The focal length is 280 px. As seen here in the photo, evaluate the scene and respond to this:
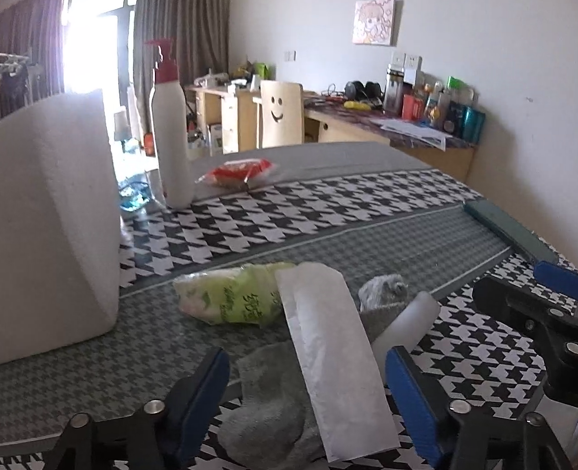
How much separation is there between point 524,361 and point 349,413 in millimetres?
166

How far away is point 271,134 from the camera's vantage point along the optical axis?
3.933 ft

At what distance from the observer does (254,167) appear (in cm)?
33.7

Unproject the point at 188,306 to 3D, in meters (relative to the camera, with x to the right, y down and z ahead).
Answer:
(-0.064, 0.043, 0.164)

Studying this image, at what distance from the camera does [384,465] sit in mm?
97

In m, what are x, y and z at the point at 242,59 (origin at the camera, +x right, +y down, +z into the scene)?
(-0.525, -1.927, 2.588)

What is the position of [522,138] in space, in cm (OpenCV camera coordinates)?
(83.1, -39.7, 71.7)

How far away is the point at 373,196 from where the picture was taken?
34.2cm

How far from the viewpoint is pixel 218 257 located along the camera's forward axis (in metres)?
0.23

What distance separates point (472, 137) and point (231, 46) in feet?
9.86

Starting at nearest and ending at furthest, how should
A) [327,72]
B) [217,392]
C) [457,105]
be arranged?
[217,392]
[457,105]
[327,72]

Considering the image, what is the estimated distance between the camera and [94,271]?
0.14 metres

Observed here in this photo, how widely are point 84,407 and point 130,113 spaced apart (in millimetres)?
3661

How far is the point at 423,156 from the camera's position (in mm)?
693

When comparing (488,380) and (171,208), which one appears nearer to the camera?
(488,380)

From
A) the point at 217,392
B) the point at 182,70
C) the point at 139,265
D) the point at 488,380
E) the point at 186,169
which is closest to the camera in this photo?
the point at 217,392

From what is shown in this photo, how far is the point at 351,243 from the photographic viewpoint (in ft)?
0.83

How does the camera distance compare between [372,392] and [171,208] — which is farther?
[171,208]

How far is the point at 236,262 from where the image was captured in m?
0.23

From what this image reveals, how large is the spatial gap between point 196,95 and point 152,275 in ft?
8.96

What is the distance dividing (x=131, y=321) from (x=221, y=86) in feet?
8.23

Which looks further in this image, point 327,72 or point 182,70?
point 182,70

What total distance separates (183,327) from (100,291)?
0.201ft
